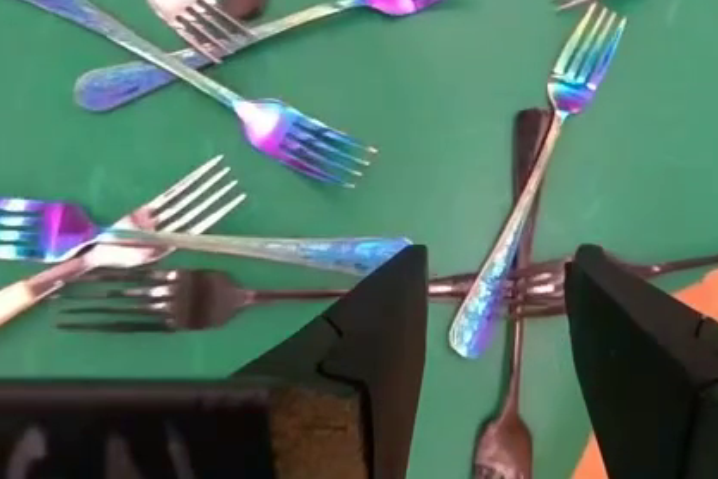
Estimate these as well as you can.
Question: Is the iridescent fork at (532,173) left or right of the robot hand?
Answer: Right.

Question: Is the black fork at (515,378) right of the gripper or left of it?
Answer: Right.

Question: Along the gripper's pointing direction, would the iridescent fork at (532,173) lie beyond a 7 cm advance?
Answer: Yes.

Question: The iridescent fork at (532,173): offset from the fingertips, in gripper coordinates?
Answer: Right 3.1 cm, down 3.8 cm and forward 15.5 cm.

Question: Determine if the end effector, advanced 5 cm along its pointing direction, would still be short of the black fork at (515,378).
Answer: Yes.

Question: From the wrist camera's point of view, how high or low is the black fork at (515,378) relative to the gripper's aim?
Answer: Down 11.3 cm.

